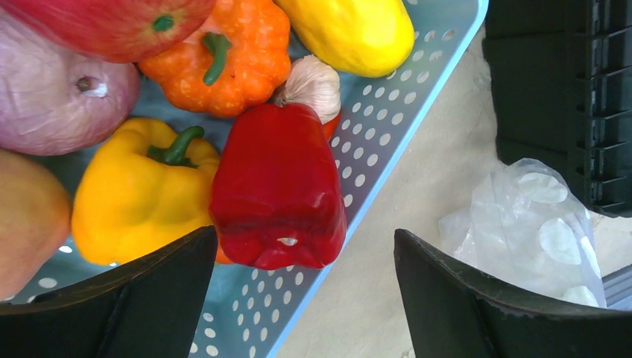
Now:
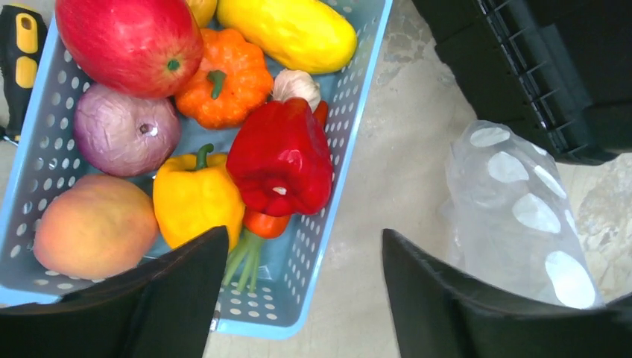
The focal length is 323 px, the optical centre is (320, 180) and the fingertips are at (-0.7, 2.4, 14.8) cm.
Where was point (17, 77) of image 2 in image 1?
out of view
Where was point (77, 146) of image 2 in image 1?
out of view
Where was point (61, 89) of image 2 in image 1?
out of view
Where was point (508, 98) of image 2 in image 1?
[557, 129]
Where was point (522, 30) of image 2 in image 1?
[624, 69]
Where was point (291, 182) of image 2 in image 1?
[310, 230]
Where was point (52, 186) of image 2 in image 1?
out of view
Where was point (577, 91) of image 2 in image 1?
out of view
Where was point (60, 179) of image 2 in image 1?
out of view
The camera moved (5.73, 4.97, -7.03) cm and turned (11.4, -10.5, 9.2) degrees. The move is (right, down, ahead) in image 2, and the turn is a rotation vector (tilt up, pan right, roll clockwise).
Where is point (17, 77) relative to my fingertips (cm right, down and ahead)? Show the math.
Same point in image 1: out of view, so can't triangulate
Estimated depth: about 24.0 cm
Right of the camera: about -22.8 cm
Down from the camera: about -7.8 cm
From the fingertips = (right, down, depth) - fingertips = (-22.8, -7.8, 24.0) - (-0.7, 2.4, 14.8) = (-22.1, -10.2, 9.2) cm
Would the fingertips close on that exact spot? no
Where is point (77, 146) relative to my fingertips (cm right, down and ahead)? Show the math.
Same point in image 1: out of view, so can't triangulate
Estimated depth: about 23.1 cm
Right of the camera: about -17.7 cm
Down from the camera: about -2.5 cm
From the fingertips = (right, down, depth) - fingertips = (-17.7, -2.5, 23.1) - (-0.7, 2.4, 14.8) = (-17.0, -4.9, 8.3) cm
Would the fingertips close on that exact spot? no
